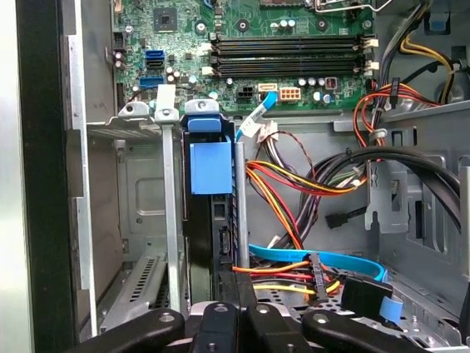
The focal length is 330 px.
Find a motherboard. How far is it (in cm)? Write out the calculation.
Pixel: (228, 29)
Endpoints: (114, 35), (370, 35)
Apparent size = 370 − 114 = 256 px
True size ≈ 23.8 cm
Distance from the camera = focal length × true size ÷ apparent size = 330 × 23.8 ÷ 256 = 30.7 cm
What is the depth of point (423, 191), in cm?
27.1
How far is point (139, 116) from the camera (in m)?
0.17
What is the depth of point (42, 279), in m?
0.15
